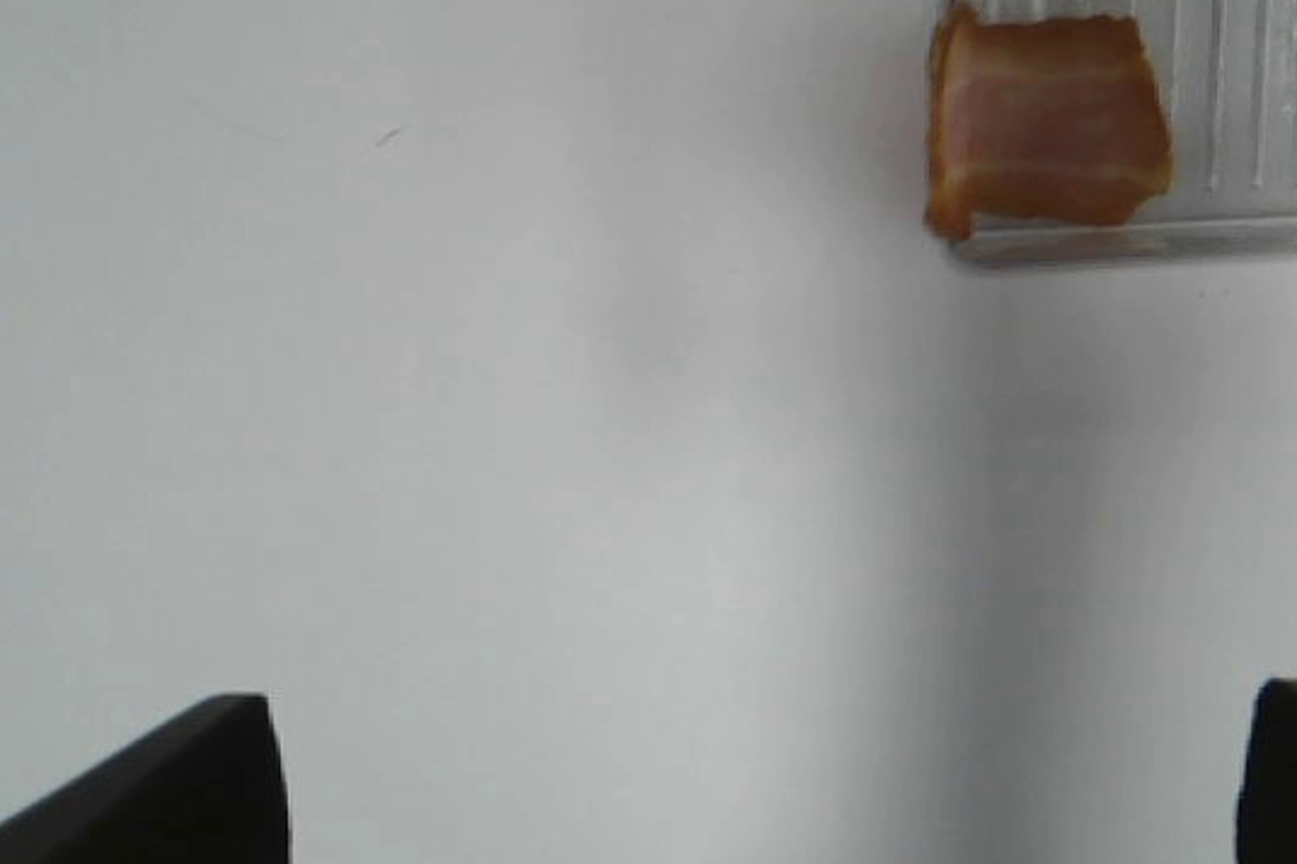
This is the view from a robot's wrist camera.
1. Give me the width of the bacon, please. Answer in centimetres. Number only.
5.8
2. What's the camera depth reading for the bacon (centimetres)? Number only.
29.7
